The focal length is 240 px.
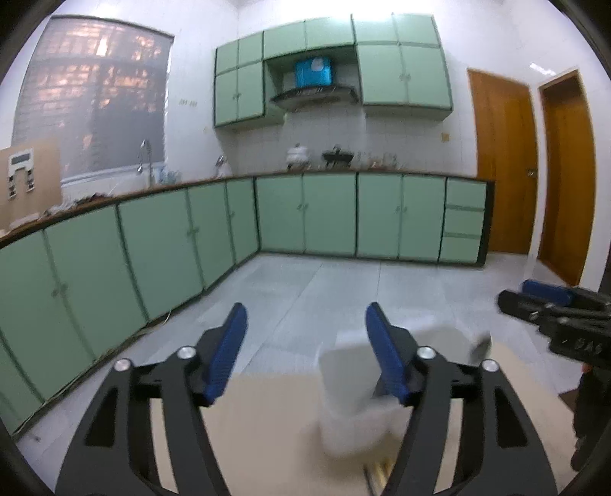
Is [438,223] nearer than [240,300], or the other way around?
[240,300]

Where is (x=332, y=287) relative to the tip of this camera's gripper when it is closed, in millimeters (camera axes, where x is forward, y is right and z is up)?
(1448, 172, -222)

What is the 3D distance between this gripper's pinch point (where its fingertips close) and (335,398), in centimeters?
7.4

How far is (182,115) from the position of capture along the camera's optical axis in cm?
169.4

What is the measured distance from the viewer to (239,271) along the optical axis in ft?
6.28

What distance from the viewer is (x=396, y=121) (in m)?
1.96

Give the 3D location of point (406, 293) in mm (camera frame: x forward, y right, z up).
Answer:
(1427, 655, -288)

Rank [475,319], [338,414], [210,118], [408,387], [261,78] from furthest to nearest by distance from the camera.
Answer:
[210,118]
[261,78]
[475,319]
[338,414]
[408,387]

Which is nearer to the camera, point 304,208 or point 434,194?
point 434,194

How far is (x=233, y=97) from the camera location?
194.7cm

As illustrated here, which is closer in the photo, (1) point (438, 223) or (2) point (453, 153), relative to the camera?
(1) point (438, 223)

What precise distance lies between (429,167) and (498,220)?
0.99 meters

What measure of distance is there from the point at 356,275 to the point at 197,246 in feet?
3.80

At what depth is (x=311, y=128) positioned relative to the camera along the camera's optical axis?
7.407ft

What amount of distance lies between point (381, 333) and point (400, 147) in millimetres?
2386

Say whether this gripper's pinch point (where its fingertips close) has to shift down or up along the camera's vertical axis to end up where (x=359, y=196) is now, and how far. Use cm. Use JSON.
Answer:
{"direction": "up", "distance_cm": 46.4}

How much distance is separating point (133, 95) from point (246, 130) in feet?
4.96

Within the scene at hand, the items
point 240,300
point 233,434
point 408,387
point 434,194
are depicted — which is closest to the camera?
point 408,387

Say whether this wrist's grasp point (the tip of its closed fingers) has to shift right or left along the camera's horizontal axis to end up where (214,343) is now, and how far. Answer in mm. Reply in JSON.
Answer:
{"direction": "left", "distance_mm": 37}

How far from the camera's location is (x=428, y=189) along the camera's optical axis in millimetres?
1604

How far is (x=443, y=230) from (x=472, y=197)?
0.38 meters

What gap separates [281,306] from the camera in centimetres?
138.9

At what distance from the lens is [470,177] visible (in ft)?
4.74

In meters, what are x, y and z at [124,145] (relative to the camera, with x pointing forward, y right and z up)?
(1.215, -1.352, 0.777)

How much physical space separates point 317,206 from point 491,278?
5.313 feet

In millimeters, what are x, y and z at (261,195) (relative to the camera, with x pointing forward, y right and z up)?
(2109, -425, 503)

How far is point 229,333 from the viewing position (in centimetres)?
9.3
